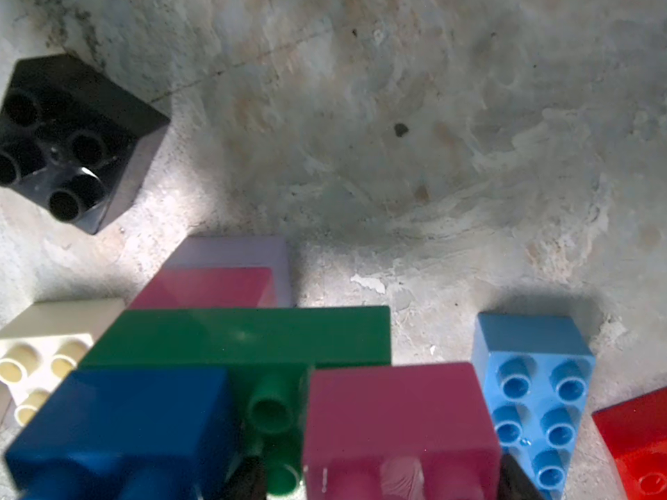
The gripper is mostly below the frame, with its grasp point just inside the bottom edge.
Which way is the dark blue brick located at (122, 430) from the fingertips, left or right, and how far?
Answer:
Left by 4.1 cm.
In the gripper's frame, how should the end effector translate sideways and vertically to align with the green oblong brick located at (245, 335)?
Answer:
Left by 2.7 cm, then up by 2.2 cm.
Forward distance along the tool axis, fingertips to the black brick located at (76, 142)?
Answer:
4.3 cm.
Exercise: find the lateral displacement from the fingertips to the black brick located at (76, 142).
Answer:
Left by 7.0 cm.
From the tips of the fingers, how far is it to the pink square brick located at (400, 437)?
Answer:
2.8 cm.
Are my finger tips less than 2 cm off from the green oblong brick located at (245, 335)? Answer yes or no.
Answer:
No.
